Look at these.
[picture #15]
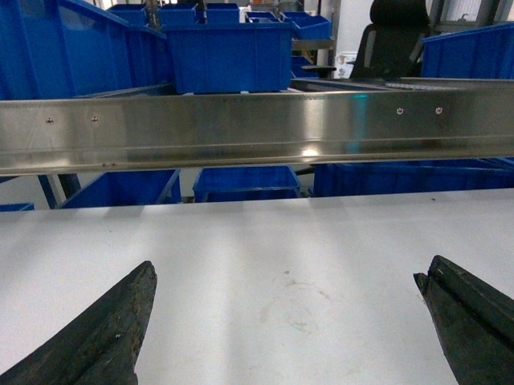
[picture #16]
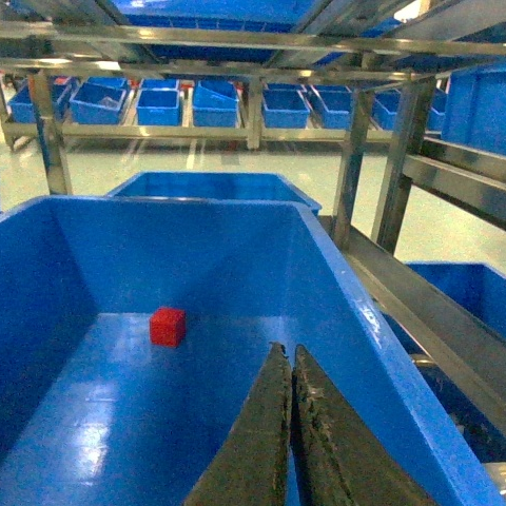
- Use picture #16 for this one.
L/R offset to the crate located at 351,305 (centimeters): 6 right
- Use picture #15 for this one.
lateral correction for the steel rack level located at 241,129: left
